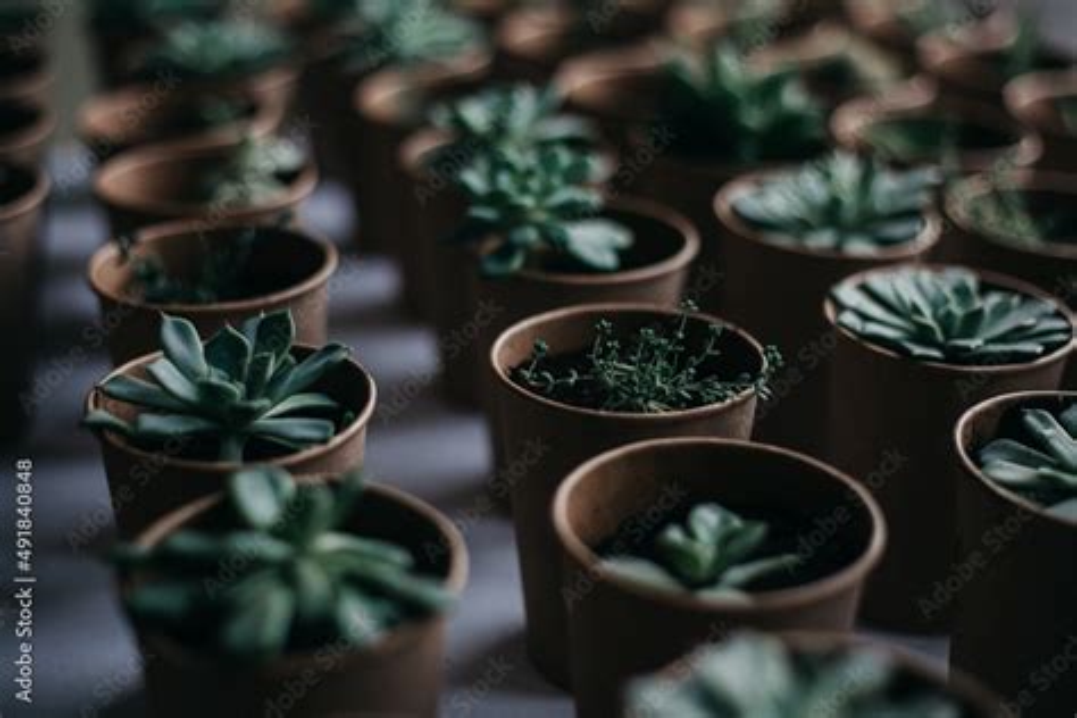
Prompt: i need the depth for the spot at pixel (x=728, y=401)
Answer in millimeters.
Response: Approximately 624 millimeters.

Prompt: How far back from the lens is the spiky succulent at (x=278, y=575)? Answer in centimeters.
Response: The spiky succulent at (x=278, y=575) sits about 53.1 centimeters away.

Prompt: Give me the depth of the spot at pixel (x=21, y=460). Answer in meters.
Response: About 0.759 meters.

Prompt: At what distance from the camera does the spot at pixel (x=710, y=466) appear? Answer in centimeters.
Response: Maybe 60.1 centimeters.

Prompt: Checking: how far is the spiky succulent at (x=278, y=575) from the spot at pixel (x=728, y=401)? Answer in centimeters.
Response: About 16.0 centimeters, straight-line.

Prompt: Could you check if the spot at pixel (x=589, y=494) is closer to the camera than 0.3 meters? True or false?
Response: false

